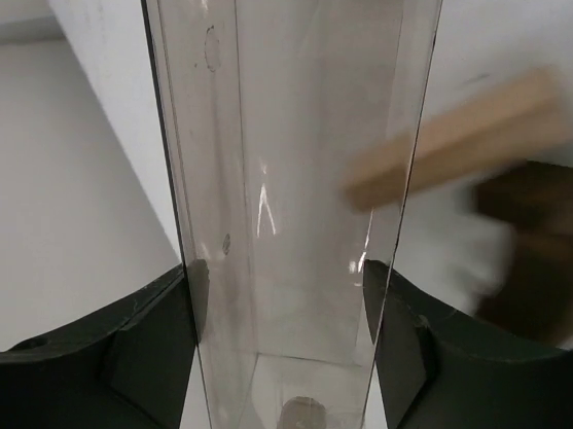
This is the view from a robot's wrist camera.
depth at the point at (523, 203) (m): 0.15
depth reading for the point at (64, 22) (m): 0.44
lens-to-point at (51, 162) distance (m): 0.51
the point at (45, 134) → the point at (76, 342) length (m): 0.52
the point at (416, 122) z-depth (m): 0.16
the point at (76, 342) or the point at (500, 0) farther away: point at (500, 0)
